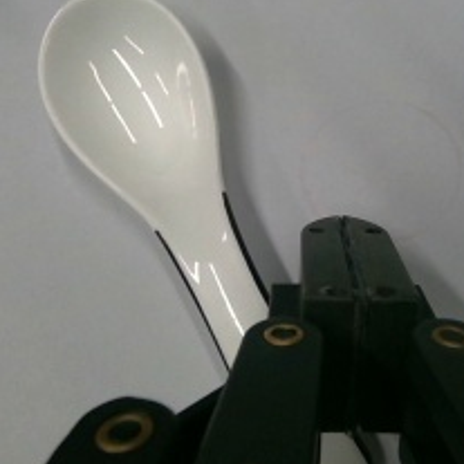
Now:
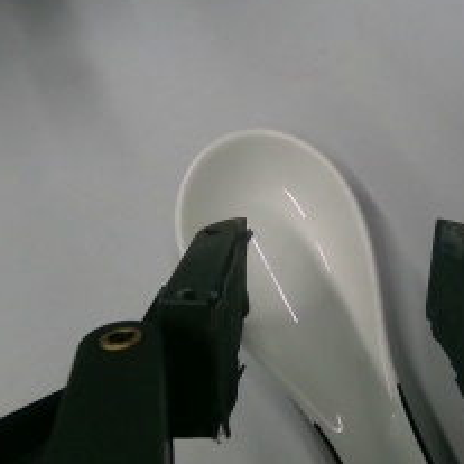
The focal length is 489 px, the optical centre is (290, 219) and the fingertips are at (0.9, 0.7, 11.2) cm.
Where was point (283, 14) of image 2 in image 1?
out of view
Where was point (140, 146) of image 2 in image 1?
[25, 24]
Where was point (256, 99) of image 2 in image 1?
out of view
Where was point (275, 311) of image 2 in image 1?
[114, 133]
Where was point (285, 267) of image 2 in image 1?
[126, 100]
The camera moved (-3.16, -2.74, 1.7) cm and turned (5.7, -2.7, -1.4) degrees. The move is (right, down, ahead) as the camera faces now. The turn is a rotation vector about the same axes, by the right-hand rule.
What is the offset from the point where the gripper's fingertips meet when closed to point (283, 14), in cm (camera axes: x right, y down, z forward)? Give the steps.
Same point in image 1: out of view, so can't triangulate
Estimated depth ~ 16.8 cm
Right of the camera = (x - centre x) * depth / focal length = (283 - 290) * 16.8 / 489 = -0.2 cm
Down from the camera = (y - centre y) * depth / focal length = (14 - 219) * 16.8 / 489 = -7.0 cm
Offset = (right, down, depth) - fingertips = (-0.2, -7.0, 16.8) - (0.9, 0.7, 11.2) = (-1.1, -7.7, 5.6) cm
Between the fingers? no
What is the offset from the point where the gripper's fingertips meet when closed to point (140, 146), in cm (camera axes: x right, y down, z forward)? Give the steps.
Same point in image 1: (25, 24)
Lens distortion: small
Corrected for the turn = (25, 24) rotated by (-5.7, 2.7, 1.4) degrees = (66, 76)
Parallax in x = 66 - 140 = -74 px
Pixels from centre = 66 - 290 = -224 px
Depth = (focal length * move right - pixels from centre * move ahead) / parallax = (489 * (-3.16) - (-224) * 1.7) / (-74) = (-1545.24 - (-380.8)) / (-74) = -1164.44 / (-74) = 15.7 cm
Right of the camera = (x - centre x) * depth / focal length = (140 - 290) * 15.7 / 489 = -4.8 cm
Down from the camera = (y - centre y) * depth / focal length = (146 - 219) * 15.7 / 489 = -2.3 cm
Offset = (right, down, depth) - fingertips = (-4.8, -2.3, 15.7) - (0.9, 0.7, 11.2) = (-5.7, -3.0, 4.5) cm
Between the fingers? no
